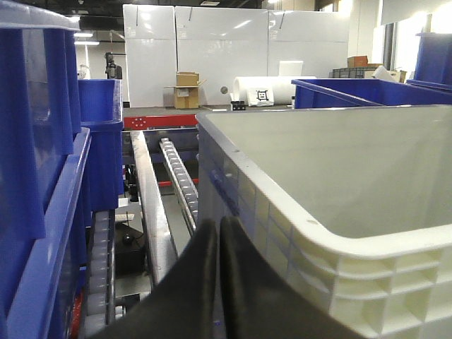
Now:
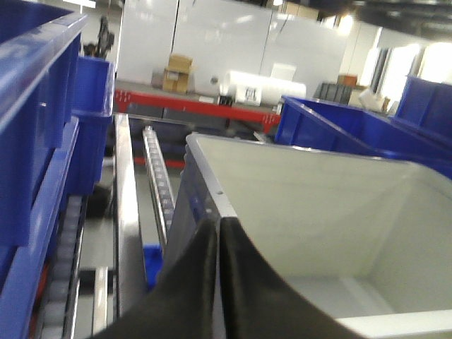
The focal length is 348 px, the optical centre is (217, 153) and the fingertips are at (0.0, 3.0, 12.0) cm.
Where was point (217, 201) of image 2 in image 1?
[235, 158]
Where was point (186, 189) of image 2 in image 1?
[204, 168]
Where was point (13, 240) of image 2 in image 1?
[28, 231]
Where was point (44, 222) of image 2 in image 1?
[61, 218]
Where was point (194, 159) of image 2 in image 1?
[206, 132]
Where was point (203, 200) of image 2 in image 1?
[221, 167]
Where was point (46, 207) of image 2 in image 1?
[62, 204]
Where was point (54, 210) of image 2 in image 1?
[70, 207]
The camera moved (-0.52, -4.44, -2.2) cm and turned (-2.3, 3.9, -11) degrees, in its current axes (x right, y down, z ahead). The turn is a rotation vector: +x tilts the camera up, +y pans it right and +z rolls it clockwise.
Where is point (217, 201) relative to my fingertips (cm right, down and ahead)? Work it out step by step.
Match in image 1: (235, 158)
Lens distortion: small
Without the rotation = (235, 158) rotated by (2.3, -3.9, 11) degrees = (211, 145)
Shift in y = 145 - 201 = -56 px
Pixels from centre = 145 - 153 = -8 px
Depth = (focal length * move down - pixels from centre * move ahead) / shift = (348 * (-4.44) - (-8) * (-2.2)) / (-56) = (-1545.12 - 17.6) / (-56) = -1562.72 / (-56) = 27.9 cm
Right of the camera = (x - centre x) * depth / focal length = (217 - 217) * 27.9 / 348 = 0.0 cm
Down from the camera = (y - centre y) * depth / focal length = (201 - 153) * 27.9 / 348 = 3.8 cm
From the fingertips = (right, down, depth) - fingertips = (0.0, 3.8, 27.9) - (0.0, 3.0, 12.0) = (0.0, 0.8, 15.9) cm
If I closed now, would that point be between the fingertips? no
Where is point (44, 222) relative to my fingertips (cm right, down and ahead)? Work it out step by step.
Match in image 1: (61, 218)
Lens distortion: small
Without the rotation = (61, 218) rotated by (2.3, -3.9, 11) degrees = (24, 172)
Shift in y = 172 - 222 = -50 px
Pixels from centre = 172 - 153 = 19 px
Depth = (focal length * move down - pixels from centre * move ahead) / shift = (348 * (-4.44) - 19 * (-2.2)) / (-50) = (-1545.12 - (-41.8)) / (-50) = -1503.32 / (-50) = 30.1 cm
Right of the camera = (x - centre x) * depth / focal length = (44 - 217) * 30.1 / 348 = -15.0 cm
Down from the camera = (y - centre y) * depth / focal length = (222 - 153) * 30.1 / 348 = 6.0 cm
From the fingertips = (right, down, depth) - fingertips = (-15.0, 6.0, 30.1) - (0.0, 3.0, 12.0) = (-15.0, 3.0, 18.1) cm
If I closed now, would that point be between the fingertips? no
